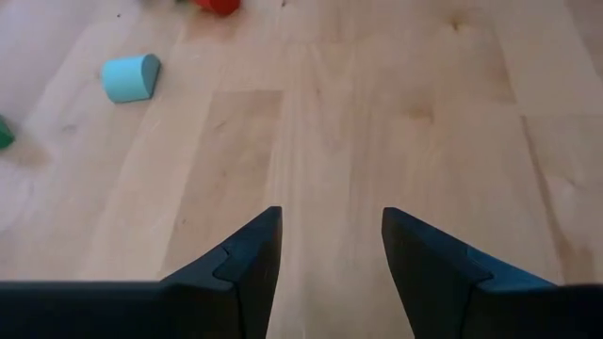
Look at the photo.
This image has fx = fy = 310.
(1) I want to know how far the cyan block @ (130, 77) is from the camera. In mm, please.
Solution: Depth: 206 millimeters.
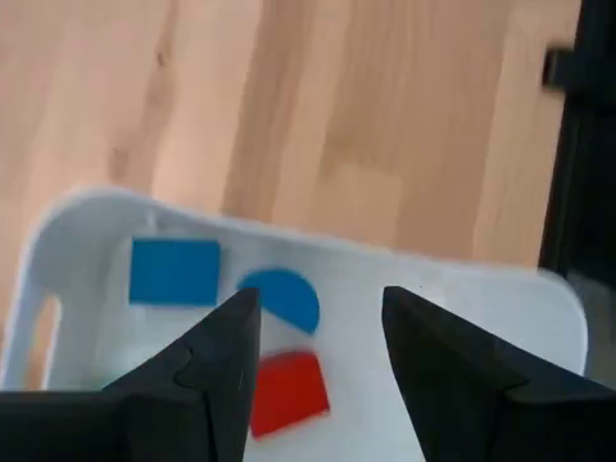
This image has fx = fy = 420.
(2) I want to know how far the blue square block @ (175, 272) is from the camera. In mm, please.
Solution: Depth: 185 millimeters.
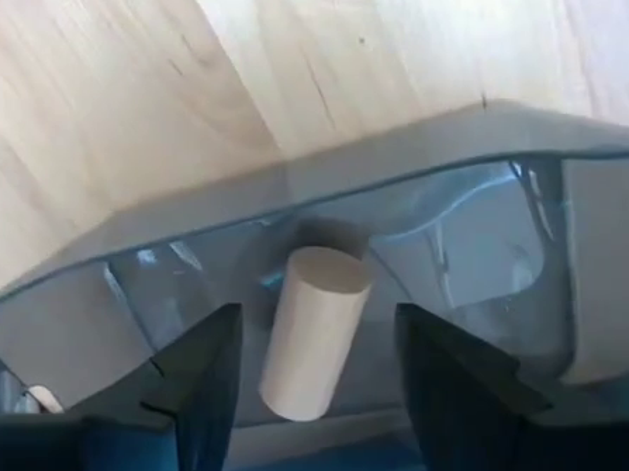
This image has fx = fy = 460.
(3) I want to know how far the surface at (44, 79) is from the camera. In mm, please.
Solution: Depth: 153 millimeters.
